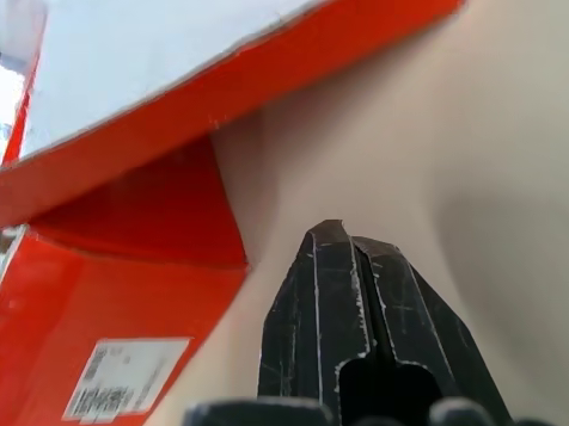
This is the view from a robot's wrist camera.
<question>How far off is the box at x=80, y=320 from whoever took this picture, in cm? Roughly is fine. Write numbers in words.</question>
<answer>seventeen centimetres</answer>
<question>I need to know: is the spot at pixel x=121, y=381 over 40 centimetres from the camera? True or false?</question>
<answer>false</answer>
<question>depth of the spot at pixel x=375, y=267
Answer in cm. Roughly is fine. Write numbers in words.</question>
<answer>seven centimetres</answer>
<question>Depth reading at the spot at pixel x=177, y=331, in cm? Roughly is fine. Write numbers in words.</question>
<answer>nineteen centimetres</answer>
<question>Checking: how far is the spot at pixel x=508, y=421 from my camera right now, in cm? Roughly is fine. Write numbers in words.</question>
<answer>five centimetres</answer>
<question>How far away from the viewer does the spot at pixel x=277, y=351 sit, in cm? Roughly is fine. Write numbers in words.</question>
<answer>six centimetres</answer>
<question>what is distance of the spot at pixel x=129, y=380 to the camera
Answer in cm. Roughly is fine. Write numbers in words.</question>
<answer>twenty centimetres</answer>
